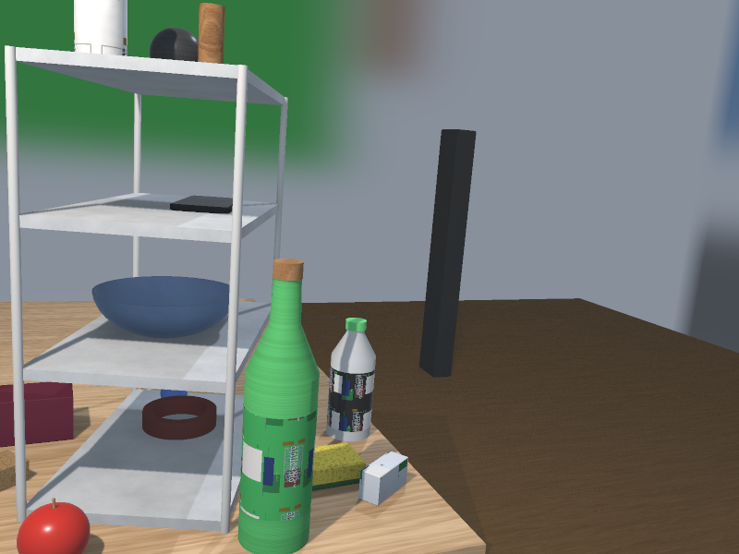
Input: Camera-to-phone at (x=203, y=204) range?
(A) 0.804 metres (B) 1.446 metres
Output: (A)
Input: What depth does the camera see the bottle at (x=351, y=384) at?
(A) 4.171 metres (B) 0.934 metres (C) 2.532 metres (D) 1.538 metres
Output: (B)
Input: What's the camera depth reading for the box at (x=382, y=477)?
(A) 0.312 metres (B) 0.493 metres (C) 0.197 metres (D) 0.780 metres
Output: (D)
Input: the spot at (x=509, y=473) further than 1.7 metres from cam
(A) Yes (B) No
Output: (A)
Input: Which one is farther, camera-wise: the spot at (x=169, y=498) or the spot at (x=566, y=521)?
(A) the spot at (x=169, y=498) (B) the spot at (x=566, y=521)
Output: (B)
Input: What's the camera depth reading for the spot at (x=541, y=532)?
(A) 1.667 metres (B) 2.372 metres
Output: (B)
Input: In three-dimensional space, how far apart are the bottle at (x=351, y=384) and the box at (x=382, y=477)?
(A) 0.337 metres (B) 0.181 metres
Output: (B)
